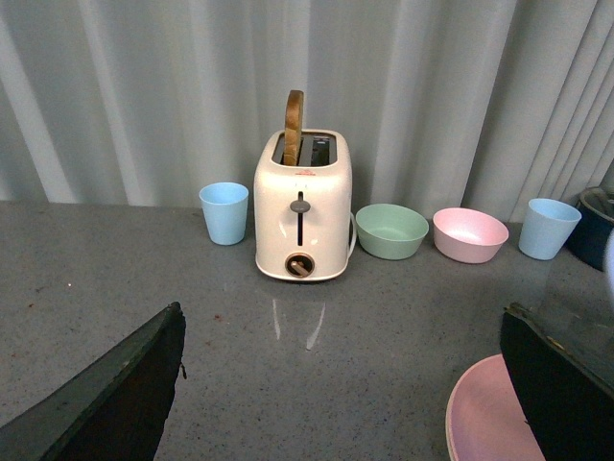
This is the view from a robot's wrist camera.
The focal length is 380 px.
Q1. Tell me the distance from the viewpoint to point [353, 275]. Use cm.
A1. 58 cm

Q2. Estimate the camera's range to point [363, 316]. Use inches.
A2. 20 in

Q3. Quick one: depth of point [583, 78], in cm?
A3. 57 cm

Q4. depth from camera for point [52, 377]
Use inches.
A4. 16 in

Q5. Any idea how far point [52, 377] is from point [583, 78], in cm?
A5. 81 cm

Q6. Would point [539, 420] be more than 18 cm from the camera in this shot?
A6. No

